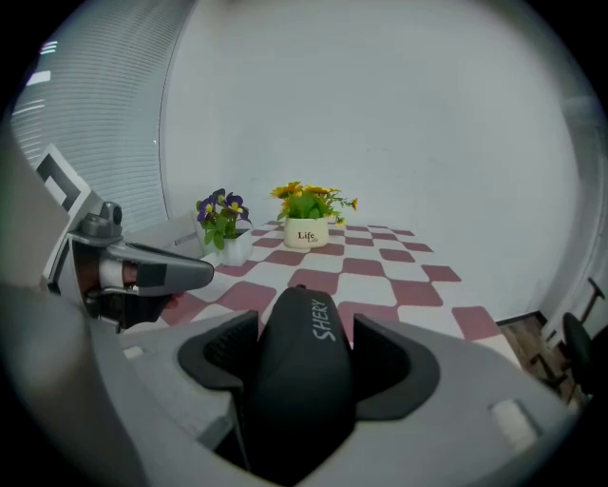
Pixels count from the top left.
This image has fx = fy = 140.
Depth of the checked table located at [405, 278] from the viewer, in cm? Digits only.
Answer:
23.1
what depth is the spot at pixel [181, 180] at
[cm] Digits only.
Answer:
53.0
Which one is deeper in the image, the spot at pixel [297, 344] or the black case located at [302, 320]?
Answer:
black case located at [302, 320]
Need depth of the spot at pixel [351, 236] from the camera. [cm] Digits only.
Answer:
44.1
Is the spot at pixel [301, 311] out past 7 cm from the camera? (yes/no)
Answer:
Yes
